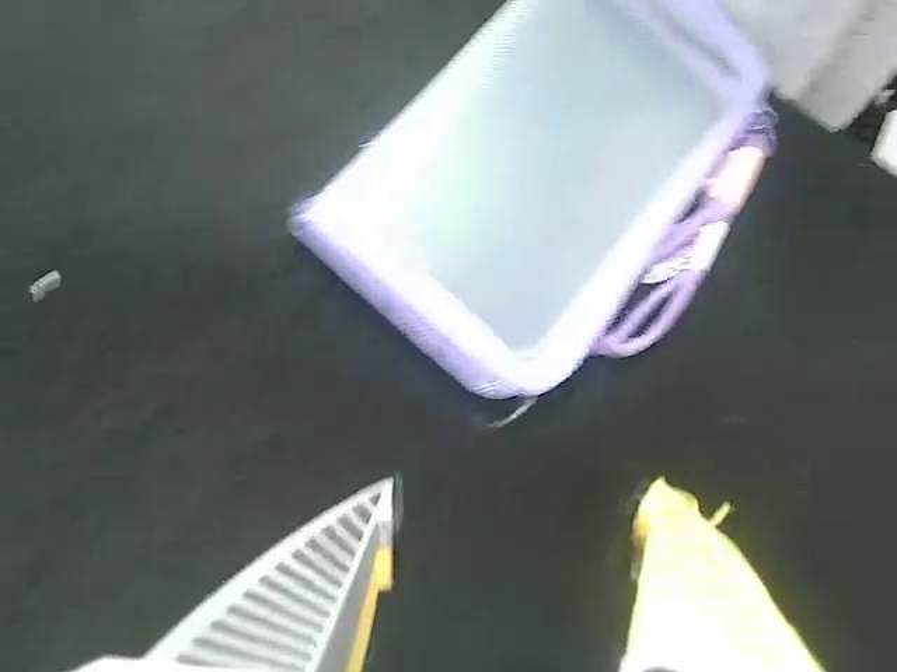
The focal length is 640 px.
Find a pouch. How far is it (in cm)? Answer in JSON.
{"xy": [548, 182], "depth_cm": 27.8}
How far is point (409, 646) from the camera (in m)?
0.248
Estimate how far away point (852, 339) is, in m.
0.308
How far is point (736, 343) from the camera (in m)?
0.294
